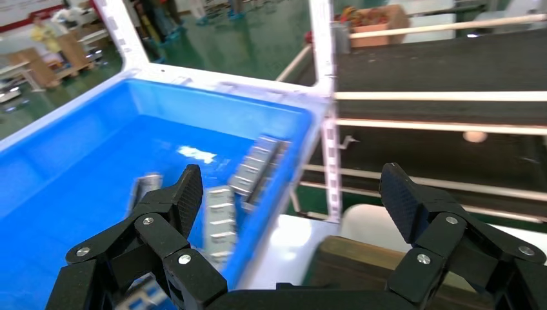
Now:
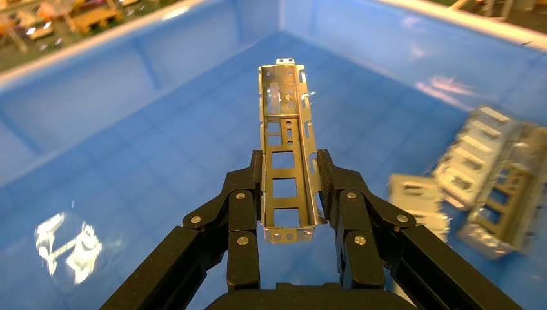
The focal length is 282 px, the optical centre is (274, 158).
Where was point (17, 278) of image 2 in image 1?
out of view
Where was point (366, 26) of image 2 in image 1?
[189, 103]
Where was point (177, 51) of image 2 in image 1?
[56, 148]
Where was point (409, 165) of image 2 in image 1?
[222, 181]
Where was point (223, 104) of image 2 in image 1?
[100, 176]
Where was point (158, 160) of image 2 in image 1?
[53, 226]
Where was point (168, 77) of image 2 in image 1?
[53, 168]
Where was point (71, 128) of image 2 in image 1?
out of view
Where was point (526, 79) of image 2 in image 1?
[272, 118]
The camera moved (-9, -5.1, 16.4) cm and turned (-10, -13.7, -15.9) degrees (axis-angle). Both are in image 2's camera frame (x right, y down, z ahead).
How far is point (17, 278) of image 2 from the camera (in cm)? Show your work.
Same point in image 1: out of view, so can't triangulate
Depth ≈ 19.4 cm
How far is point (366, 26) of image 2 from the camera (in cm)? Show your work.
Same point in image 1: (189, 103)
Lens distortion: small
With the camera's turn undone = (189, 103) rotated by (10, 13.7, 15.9) degrees = (281, 40)
Shift in x = 281 - 366 = -85 px
Pixels from centre = 281 - 274 = 7 px
Depth = (focal length · move right - pixels from centre · move ahead) / shift = (282 · (-9) - 7 · 16.4) / (-85) = (-2538 - 114.8) / (-85) = -2652.8 / (-85) = 31.2 cm
